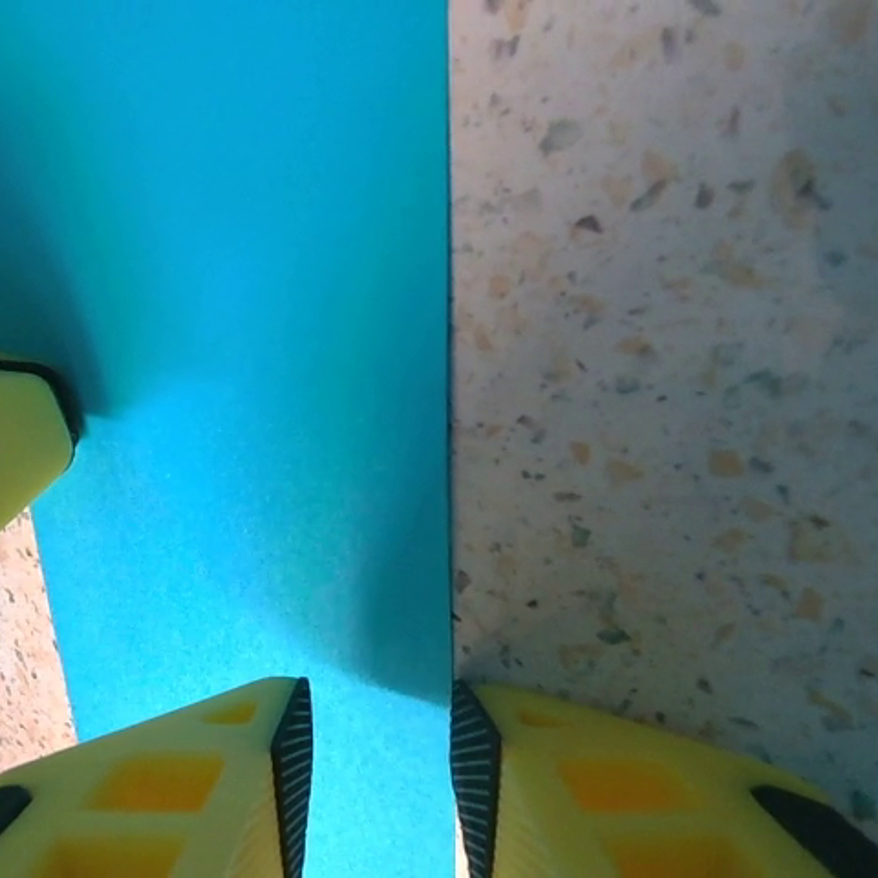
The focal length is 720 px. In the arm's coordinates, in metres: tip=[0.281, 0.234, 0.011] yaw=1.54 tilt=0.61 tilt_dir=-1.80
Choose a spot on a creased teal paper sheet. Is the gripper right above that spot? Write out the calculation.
Creased teal paper sheet: at (198, 191)
Going straight down, the gripper lands at: (407, 689)
Gap right in the image ≈ -0.030 m
Gap up in the image ≈ 0.064 m
Image right, in the arm's axes = (cos(yaw), sin(yaw)) = (cos(1.54), sin(1.54)) = (0.031, 1.000)
Image up, in the arm's axes = (-sin(yaw), cos(yaw)) = (-1.000, 0.031)
Move = gap right · image right + gap up · image up = -0.030 · (0.031, 1.000) + 0.064 · (-1.000, 0.031) = (-0.065, -0.028) m
New position = tip + move = (0.281, 0.234) + (-0.065, -0.028) = (0.216, 0.206) m
Length of the move = √((-0.065)² + (-0.028)²) = 0.071 m
Lined up (within 0.02 m)? 0.071 ≥ 0.02, so no
